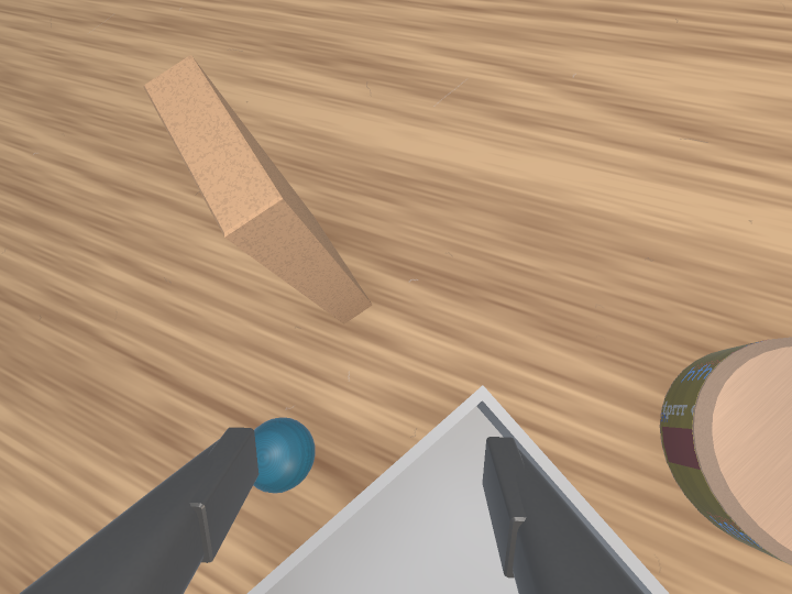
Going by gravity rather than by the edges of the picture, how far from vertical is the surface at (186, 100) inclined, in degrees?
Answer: 90 deg
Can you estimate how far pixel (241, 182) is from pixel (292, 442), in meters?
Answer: 0.119 meters
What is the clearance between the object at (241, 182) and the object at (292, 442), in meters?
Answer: 0.055 meters
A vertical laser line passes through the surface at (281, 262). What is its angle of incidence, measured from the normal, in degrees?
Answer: 90 deg
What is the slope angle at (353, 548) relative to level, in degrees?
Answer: 0 deg
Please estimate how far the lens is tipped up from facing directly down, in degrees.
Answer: 19 deg
